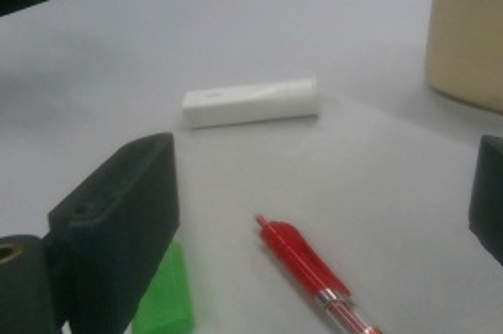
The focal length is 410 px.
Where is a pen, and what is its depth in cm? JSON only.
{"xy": [327, 289], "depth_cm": 16.9}
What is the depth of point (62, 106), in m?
0.311
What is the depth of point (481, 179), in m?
0.092
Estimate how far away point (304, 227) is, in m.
0.205
